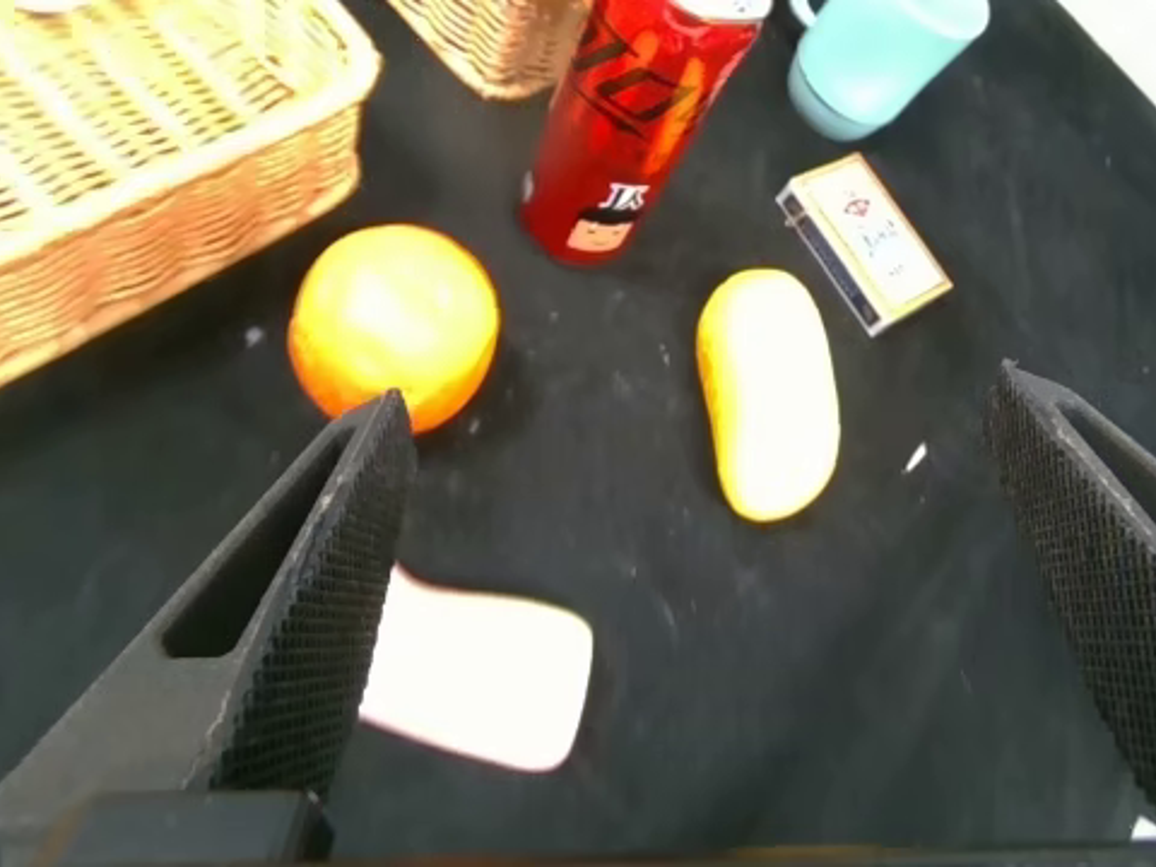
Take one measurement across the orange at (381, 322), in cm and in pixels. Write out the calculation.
Actual size ≈ 6.7 cm
Endpoints: (296, 305), (495, 345)
Apparent size = sqrt((495 - 296)^2 + (345 - 305)^2) = 203 px
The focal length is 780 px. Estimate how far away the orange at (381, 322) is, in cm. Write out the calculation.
Distance from the camera = focal length * actual size / apparent size = 780 * 6.7 / 203 = 25.7 cm
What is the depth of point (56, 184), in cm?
28.7
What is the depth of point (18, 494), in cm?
25.3
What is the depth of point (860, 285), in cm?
42.4
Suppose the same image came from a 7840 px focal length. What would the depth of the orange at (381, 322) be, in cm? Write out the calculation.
Distance from the camera = focal length * actual size / apparent size = 7840 * 6.7 / 203 = 258.8 cm
